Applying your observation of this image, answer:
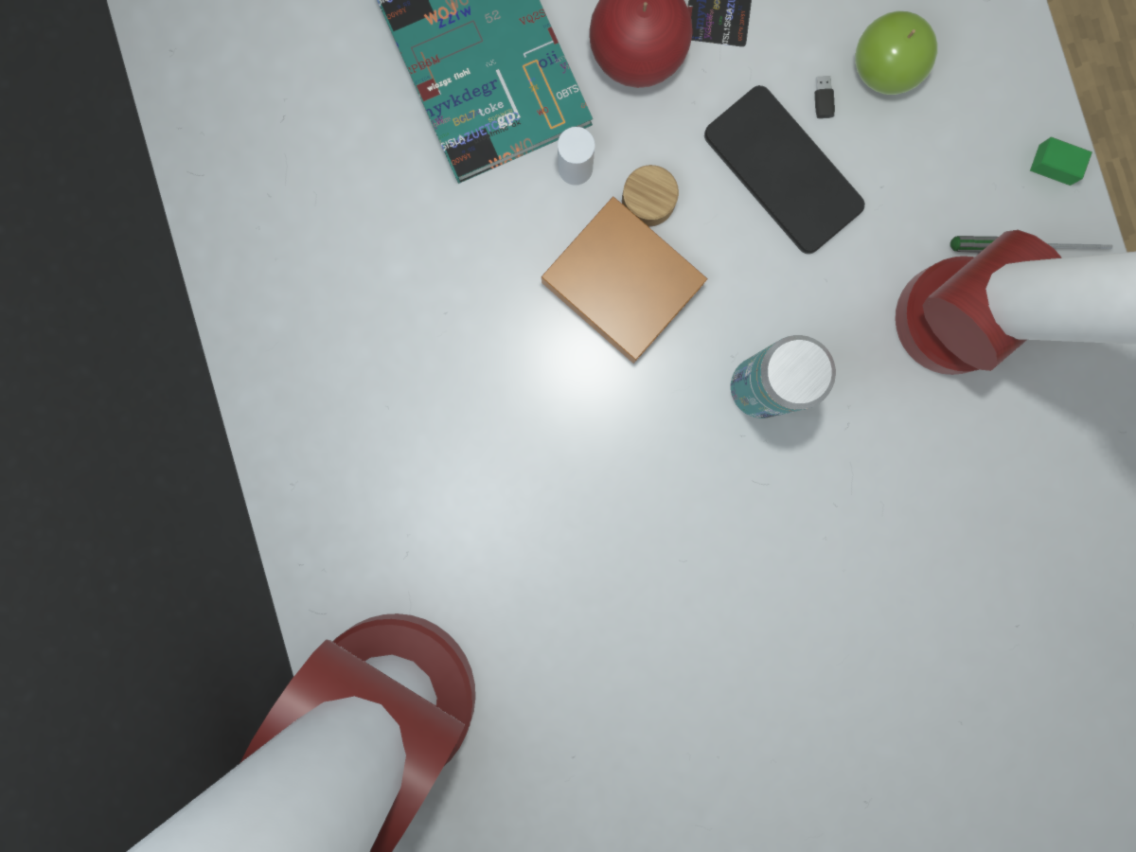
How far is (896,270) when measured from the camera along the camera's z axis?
797 mm

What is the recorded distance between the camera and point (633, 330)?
2.517ft

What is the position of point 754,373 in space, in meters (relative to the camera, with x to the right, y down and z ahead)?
(0.137, -0.039, 0.688)

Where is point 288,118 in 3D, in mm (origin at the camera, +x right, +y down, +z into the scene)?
(-240, -263, 803)

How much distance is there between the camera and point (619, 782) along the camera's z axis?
30.71 inches

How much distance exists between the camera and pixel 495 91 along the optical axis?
789 millimetres

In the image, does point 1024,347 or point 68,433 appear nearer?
point 68,433

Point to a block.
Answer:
[1060, 161]

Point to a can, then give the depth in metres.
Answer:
(784, 378), 0.659 metres

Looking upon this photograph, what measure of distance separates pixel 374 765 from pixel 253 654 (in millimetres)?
256

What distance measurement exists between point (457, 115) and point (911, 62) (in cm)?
37.0

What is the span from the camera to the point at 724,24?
31.71 inches

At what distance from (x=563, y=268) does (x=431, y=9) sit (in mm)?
250

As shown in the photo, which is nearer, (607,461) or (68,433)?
(68,433)

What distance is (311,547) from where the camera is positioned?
0.788 m

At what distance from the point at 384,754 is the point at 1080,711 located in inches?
23.26

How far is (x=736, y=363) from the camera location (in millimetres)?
794

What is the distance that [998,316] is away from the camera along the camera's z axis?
66.4 centimetres
